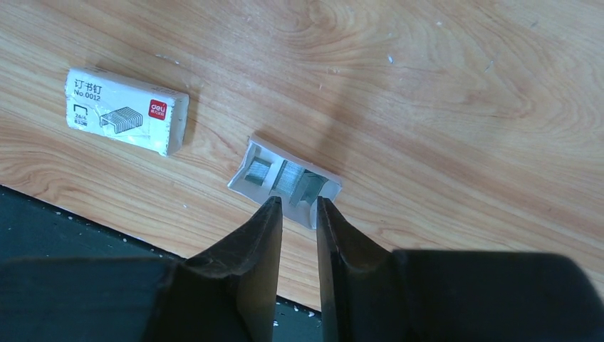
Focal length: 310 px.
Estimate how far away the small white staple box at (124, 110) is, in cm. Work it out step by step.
Actual size ~ 3.1 cm
Edges: (116, 139), (134, 79)
Size in pixels = sqrt((134 - 116)**2 + (139 - 79)**2) = 63 px
Depth = focal length * actual size / size in pixels = 310 * 3.1 / 63 = 15.3 cm
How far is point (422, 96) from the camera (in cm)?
15.0
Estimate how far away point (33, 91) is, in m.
0.169
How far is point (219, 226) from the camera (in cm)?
19.0
